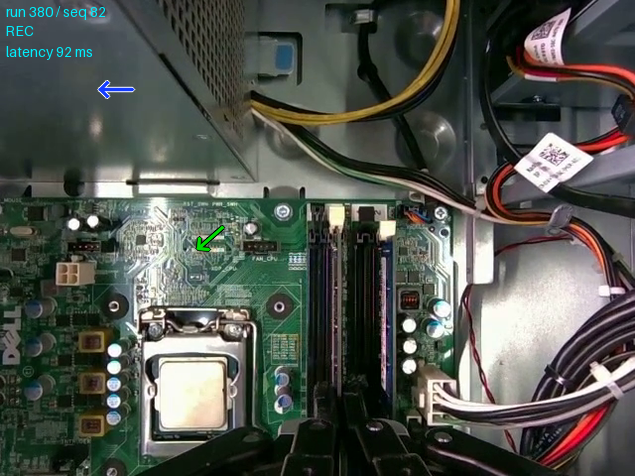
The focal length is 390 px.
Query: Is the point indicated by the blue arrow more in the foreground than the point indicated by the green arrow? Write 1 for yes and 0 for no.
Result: 1
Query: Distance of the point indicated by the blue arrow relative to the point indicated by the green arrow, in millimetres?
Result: 107 mm
